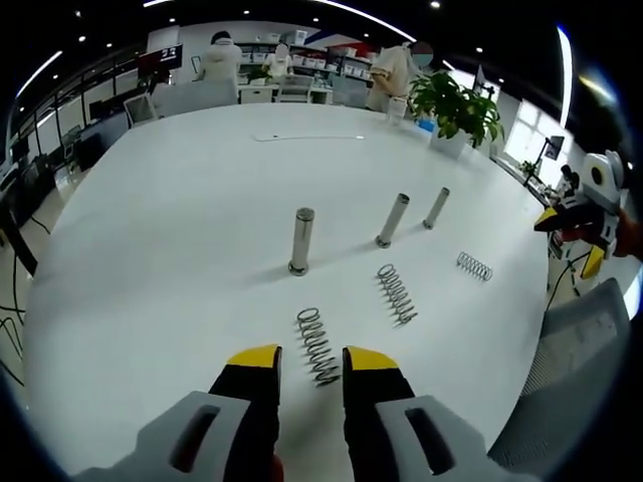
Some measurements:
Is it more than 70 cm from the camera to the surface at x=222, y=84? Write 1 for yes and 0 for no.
1
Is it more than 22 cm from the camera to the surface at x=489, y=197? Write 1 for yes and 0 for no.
1
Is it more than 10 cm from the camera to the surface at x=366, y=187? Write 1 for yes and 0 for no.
1
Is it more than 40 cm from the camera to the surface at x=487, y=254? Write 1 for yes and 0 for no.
0
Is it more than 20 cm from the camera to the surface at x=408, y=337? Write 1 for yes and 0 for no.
0
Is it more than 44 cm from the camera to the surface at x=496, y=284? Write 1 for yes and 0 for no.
0
